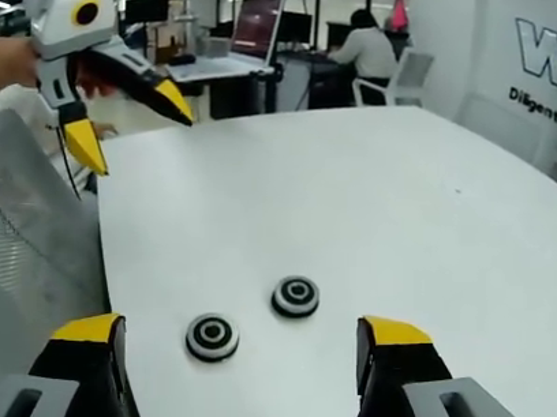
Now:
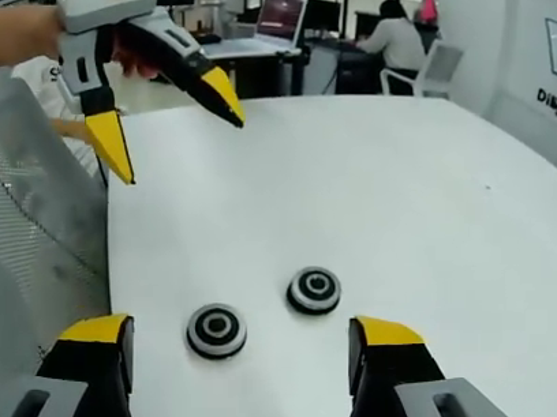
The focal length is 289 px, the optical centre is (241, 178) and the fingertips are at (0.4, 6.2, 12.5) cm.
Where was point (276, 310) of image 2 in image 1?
[262, 315]
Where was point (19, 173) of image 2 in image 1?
[18, 203]
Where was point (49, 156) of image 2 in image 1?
[43, 183]
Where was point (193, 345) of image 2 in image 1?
[191, 350]
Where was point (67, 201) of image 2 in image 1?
[62, 225]
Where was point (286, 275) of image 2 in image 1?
[269, 284]
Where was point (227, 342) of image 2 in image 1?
[221, 346]
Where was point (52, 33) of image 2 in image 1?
[29, 61]
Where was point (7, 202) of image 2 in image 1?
[8, 231]
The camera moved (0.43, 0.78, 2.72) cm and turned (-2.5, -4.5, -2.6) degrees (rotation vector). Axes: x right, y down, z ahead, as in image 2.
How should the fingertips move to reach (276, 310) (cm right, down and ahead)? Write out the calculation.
Match in image 1: (262, 315)
Lens distortion: too large to triangulate
Depth ≈ 21.6 cm
Right of the camera ≈ 2.9 cm
Down from the camera ≈ 10.7 cm
Offset = (right, down, depth) - fingertips = (2.9, 10.7, 21.6) - (0.4, 6.2, 12.5) = (2.5, 4.5, 9.1) cm
Between the fingers? no
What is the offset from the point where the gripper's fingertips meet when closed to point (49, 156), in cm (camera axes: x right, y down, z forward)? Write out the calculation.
Match in image 1: (43, 183)
Lens distortion: too large to triangulate
Depth ≈ 26.6 cm
Right of the camera ≈ -21.0 cm
Down from the camera ≈ -2.4 cm
Offset = (right, down, depth) - fingertips = (-21.0, -2.4, 26.6) - (0.4, 6.2, 12.5) = (-21.4, -8.6, 14.1) cm
Between the fingers? no
